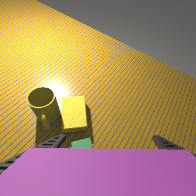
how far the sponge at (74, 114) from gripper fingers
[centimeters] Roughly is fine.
28 cm
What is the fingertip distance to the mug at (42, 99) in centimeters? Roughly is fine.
34 cm
